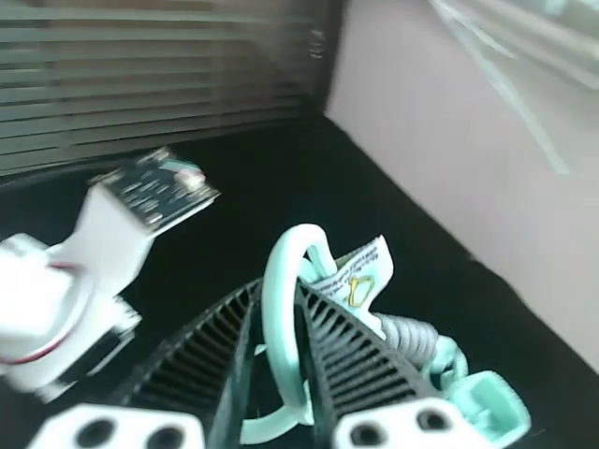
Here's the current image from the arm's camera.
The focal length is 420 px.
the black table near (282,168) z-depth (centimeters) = 61
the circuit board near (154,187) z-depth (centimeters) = 19
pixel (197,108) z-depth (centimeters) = 62
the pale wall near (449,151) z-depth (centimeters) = 52
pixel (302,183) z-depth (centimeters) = 59
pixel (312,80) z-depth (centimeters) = 68
